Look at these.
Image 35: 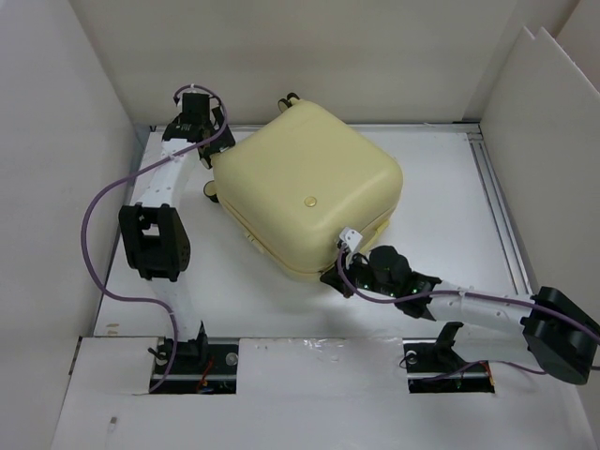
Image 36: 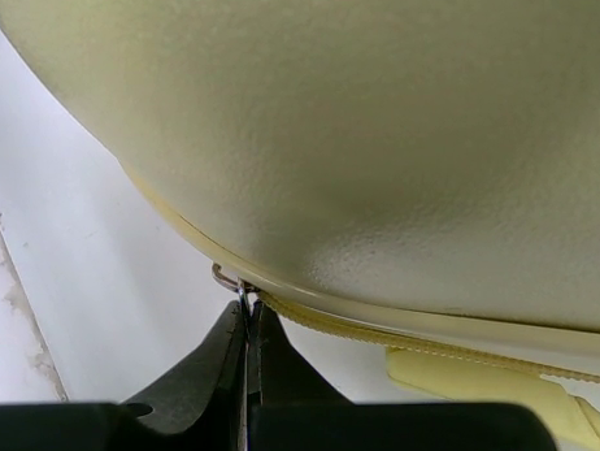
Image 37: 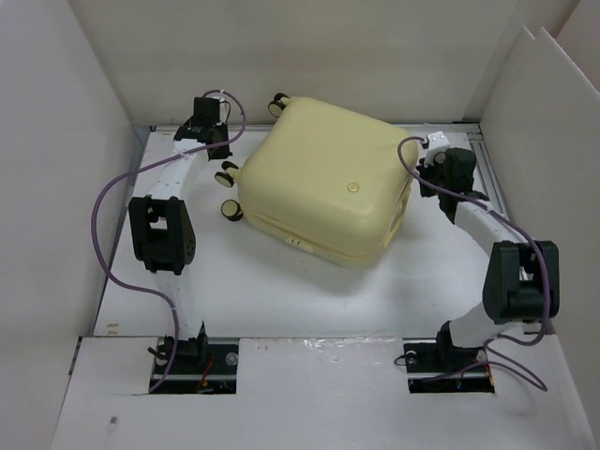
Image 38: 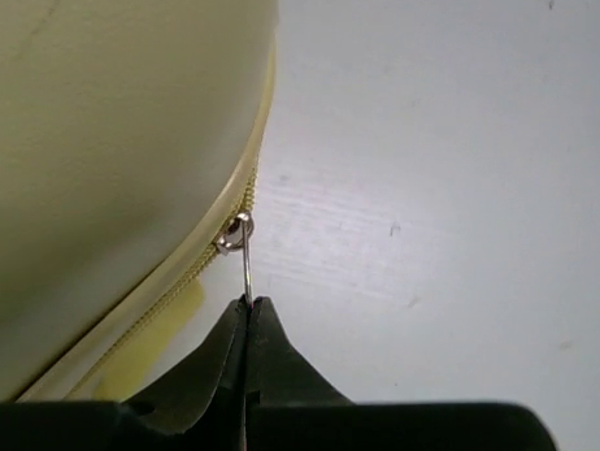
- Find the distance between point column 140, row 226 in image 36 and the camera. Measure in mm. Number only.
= 272
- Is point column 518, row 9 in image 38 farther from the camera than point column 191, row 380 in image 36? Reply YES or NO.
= YES
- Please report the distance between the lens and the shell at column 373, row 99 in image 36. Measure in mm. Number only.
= 70
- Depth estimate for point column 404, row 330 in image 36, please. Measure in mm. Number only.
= 119
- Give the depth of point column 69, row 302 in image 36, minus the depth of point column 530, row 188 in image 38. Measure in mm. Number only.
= -44
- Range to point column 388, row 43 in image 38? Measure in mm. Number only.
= 309
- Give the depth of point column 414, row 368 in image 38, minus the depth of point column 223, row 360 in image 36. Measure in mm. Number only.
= 182
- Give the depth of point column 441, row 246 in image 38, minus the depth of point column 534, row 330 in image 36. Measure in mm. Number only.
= 188
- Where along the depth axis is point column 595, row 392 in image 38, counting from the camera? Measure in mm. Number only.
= 296
